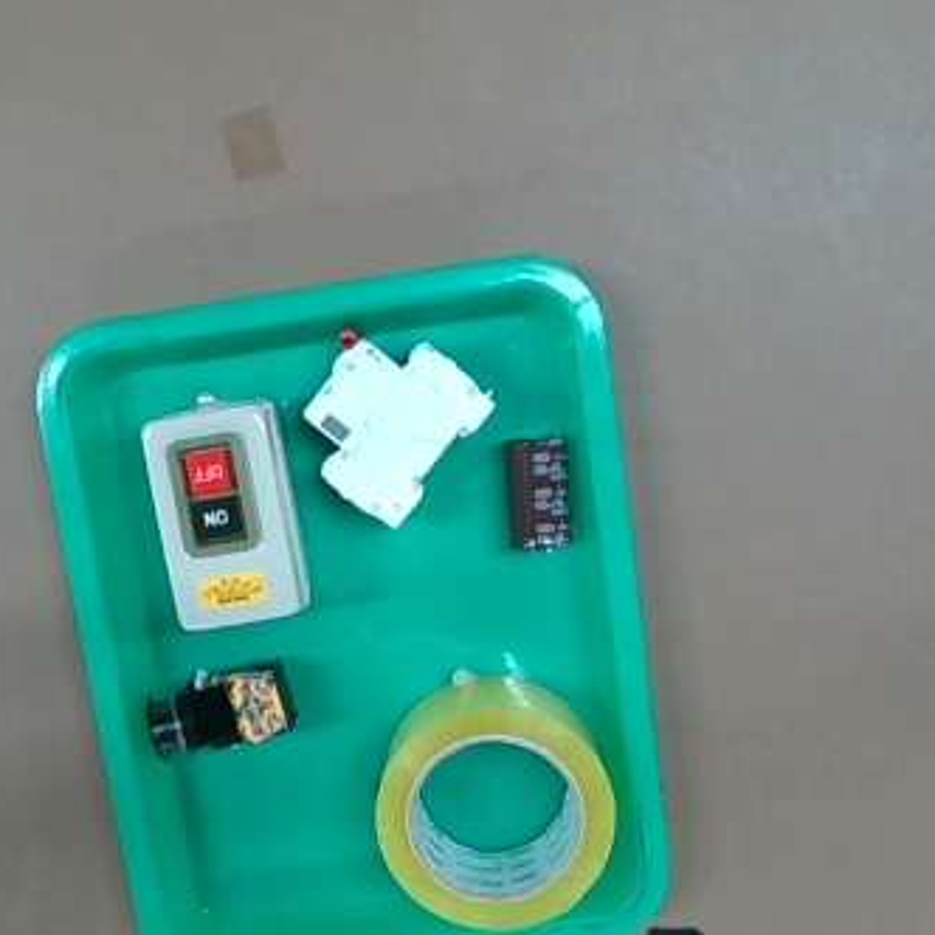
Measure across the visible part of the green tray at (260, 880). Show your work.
Physical size ≈ 26.2 cm
Edges: (88, 667), (638, 588)
Size in pixels = √((638 - 88)² + (667 - 588)²) = 556 px
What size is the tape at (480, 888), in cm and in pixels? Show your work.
Physical size ≈ 11.8 cm
Edges: (497, 677), (497, 927)
Size in pixels = 927 - 677 = 250 px
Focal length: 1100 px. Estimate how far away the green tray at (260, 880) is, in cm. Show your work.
Distance from the camera = focal length × physical size / size in pixels = 1100 × 26.2 / 556 = 51.8 cm
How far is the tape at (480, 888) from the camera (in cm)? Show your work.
Distance from the camera = focal length × physical size / size in pixels = 1100 × 11.8 / 250 = 51.9 cm
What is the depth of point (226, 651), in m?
0.55
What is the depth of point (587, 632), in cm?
54.0
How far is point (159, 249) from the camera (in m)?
0.52
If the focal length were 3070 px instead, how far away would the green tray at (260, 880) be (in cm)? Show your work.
Distance from the camera = focal length × physical size / size in pixels = 3070 × 26.2 / 556 = 144.7 cm
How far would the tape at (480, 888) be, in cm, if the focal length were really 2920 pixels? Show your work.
Distance from the camera = focal length × physical size / size in pixels = 2920 × 11.8 / 250 = 137.8 cm
